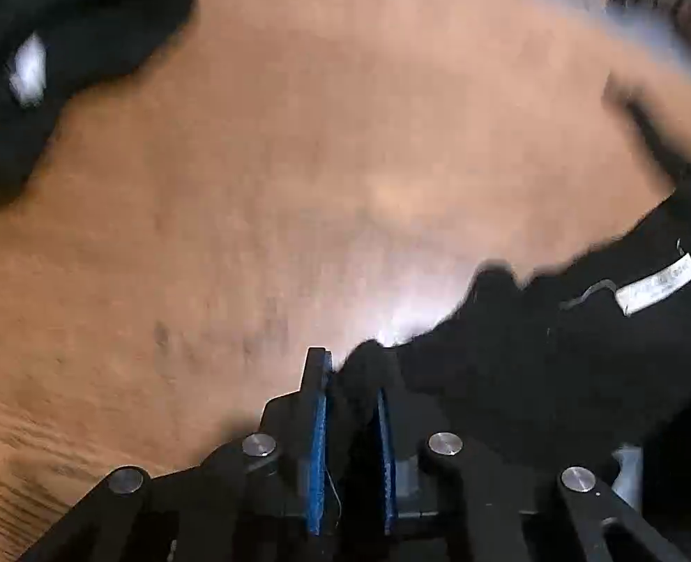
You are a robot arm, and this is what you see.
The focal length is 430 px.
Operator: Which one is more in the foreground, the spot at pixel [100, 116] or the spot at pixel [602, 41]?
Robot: The spot at pixel [100, 116].
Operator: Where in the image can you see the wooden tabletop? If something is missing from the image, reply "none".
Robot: [321, 136]
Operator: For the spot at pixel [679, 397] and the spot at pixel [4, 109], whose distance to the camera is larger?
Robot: The spot at pixel [4, 109].
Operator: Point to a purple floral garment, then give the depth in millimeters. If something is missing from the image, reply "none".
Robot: none
